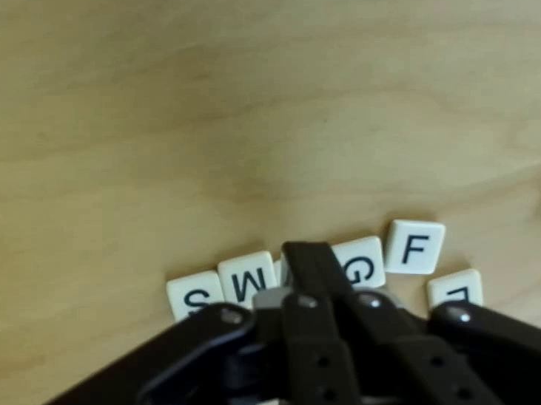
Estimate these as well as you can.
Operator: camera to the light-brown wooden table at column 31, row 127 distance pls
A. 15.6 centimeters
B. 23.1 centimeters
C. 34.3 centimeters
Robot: A. 15.6 centimeters
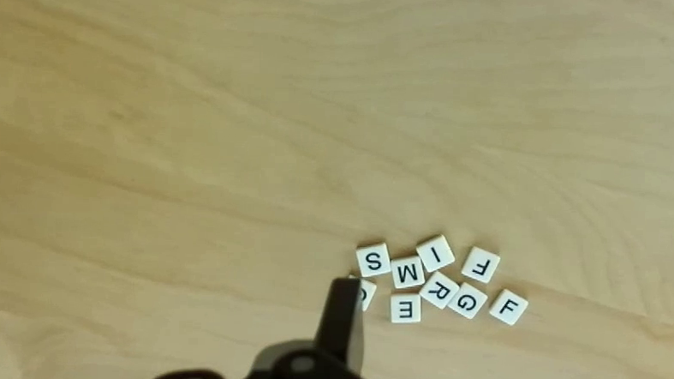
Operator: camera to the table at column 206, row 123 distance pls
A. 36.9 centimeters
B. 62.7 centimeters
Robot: A. 36.9 centimeters
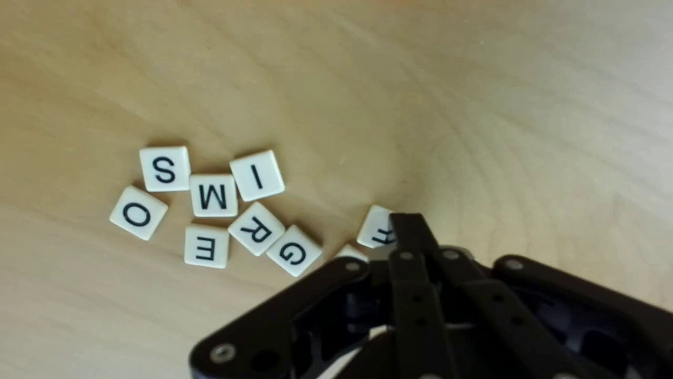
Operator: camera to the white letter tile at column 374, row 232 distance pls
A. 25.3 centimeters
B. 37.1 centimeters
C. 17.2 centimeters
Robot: C. 17.2 centimeters
